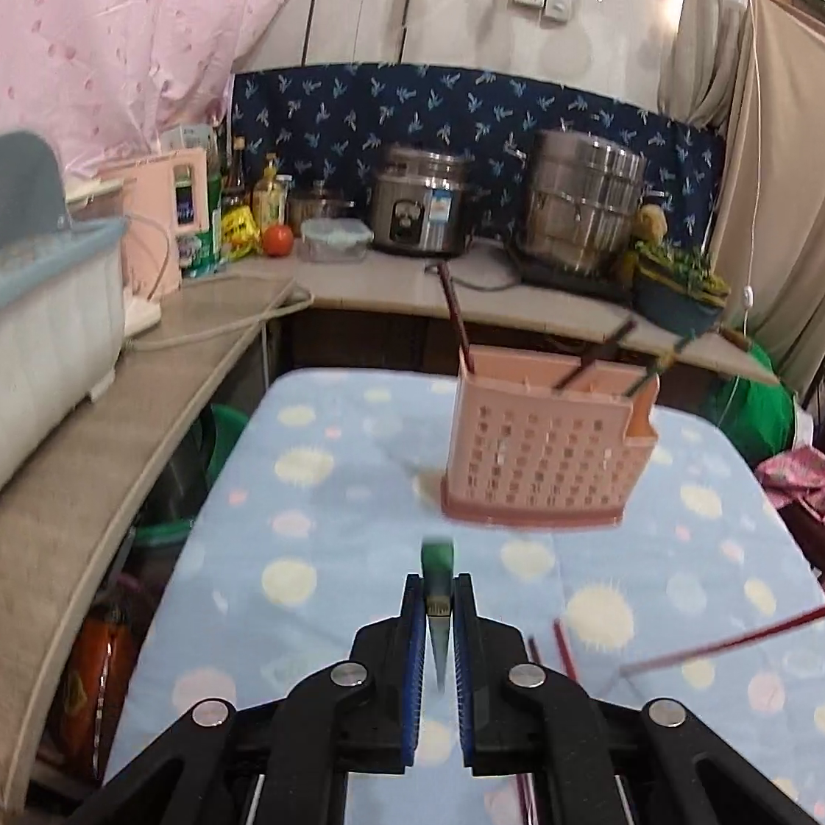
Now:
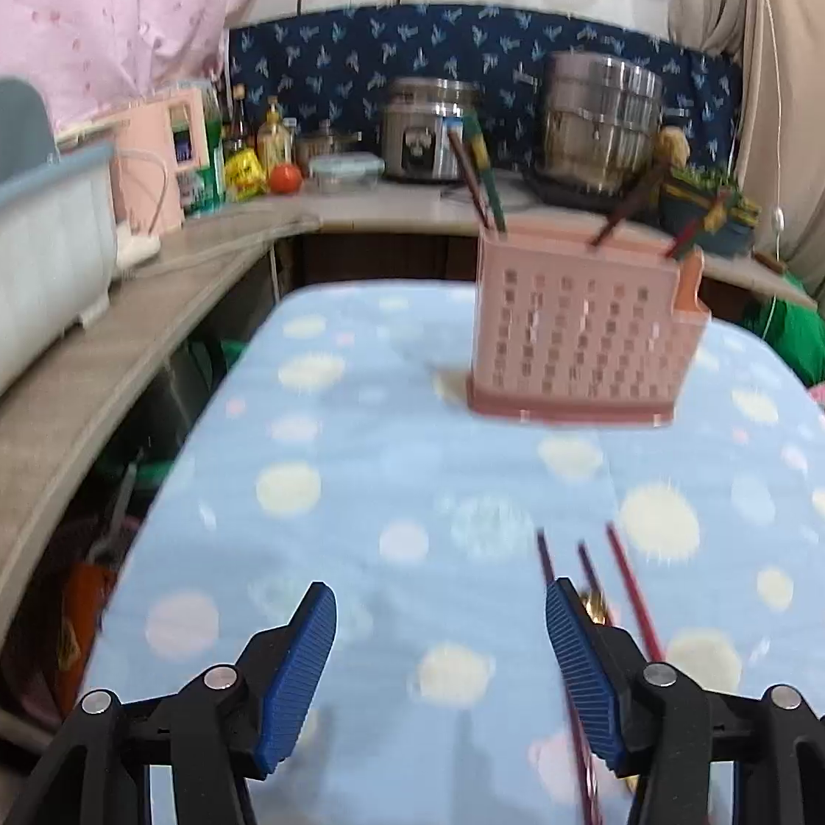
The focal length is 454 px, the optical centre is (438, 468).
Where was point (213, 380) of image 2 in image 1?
[203, 447]
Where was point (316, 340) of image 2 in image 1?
[308, 430]
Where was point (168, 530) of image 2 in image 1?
[184, 609]
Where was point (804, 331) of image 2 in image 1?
[766, 403]
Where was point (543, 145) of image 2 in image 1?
[526, 222]
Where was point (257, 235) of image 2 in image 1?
[253, 318]
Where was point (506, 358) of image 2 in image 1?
[477, 476]
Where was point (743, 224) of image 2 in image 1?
[712, 305]
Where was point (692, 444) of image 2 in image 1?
[636, 544]
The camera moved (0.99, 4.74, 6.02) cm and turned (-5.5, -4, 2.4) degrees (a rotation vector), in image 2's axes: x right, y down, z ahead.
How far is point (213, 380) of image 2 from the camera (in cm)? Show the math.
In image 1: (203, 447)
Lens distortion: too large to triangulate
Depth by eye ≈ 67.1 cm
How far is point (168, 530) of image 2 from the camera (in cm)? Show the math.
In image 1: (184, 609)
Lens distortion: too large to triangulate
Depth by eye ≈ 26.6 cm
